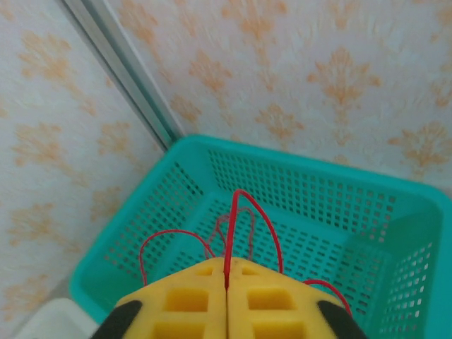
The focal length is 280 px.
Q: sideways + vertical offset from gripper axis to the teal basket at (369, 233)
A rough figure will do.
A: 170 mm to the right, then 145 mm down.
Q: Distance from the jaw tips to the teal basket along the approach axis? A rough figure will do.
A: Approximately 195 mm.
